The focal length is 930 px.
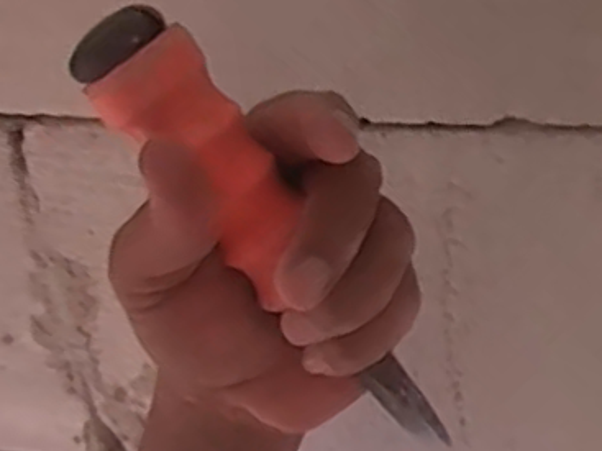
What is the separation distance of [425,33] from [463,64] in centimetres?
1.7

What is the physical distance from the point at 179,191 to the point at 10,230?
20.9 centimetres

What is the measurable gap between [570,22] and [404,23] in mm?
56

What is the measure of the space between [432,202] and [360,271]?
9.2 centimetres

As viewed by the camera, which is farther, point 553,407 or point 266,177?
point 553,407

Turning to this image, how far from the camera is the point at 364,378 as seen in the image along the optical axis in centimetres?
30.2

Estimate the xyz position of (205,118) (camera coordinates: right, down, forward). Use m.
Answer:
(-0.027, -0.030, 0.262)

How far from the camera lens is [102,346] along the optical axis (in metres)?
0.44

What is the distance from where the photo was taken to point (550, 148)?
33.0 centimetres

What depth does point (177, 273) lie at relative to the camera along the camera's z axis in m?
0.27

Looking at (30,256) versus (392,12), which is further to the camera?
(30,256)

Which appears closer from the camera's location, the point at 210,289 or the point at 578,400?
the point at 210,289

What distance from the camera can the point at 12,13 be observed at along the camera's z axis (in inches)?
14.52

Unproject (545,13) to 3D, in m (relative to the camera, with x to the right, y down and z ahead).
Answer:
(0.081, -0.070, 0.306)

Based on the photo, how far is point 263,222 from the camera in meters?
0.28

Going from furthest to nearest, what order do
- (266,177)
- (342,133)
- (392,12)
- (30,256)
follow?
(30,256) > (392,12) > (266,177) > (342,133)

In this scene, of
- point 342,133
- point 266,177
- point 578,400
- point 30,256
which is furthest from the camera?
point 30,256

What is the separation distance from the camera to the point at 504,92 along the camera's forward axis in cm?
32.5

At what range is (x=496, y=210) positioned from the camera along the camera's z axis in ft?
1.14

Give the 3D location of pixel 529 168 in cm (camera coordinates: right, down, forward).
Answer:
(8.4, -2.1, 33.6)

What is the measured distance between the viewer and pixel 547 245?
347mm

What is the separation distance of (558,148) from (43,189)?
22.0 cm

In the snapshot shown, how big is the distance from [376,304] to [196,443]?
0.322 feet
